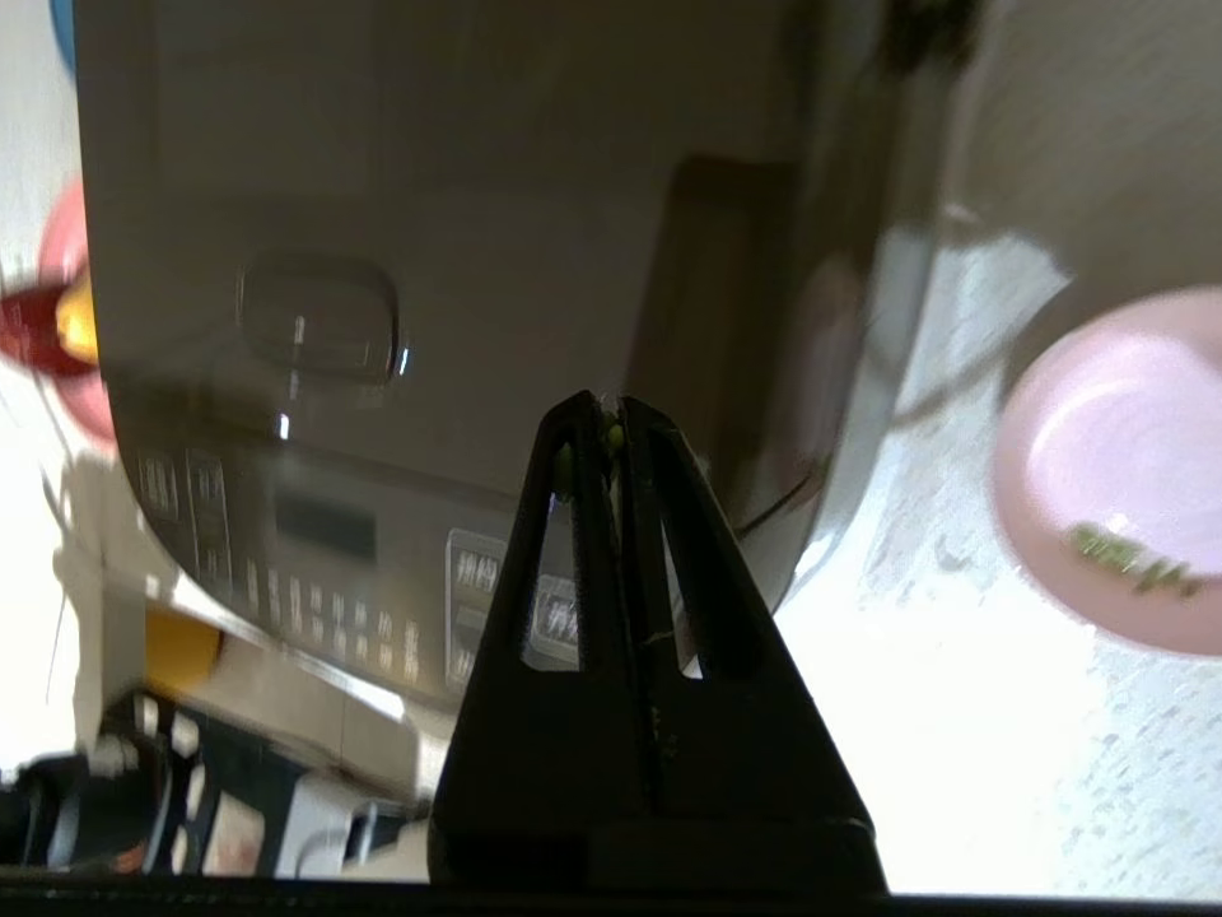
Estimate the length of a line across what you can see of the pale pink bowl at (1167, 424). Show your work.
Actual size ~ 12.8 cm
Edge pixels: (1167, 293), (1167, 648)
Size in pixels = 648 - 293 = 355 px
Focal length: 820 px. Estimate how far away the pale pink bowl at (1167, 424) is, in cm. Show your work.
Distance from the camera = focal length * actual size / size in pixels = 820 * 12.8 / 355 = 29.6 cm
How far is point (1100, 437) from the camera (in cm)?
30.8
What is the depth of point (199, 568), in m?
0.289
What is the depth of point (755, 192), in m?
0.154
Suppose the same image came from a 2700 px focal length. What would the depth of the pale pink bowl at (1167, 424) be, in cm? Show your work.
Distance from the camera = focal length * actual size / size in pixels = 2700 * 12.8 / 355 = 97.4 cm
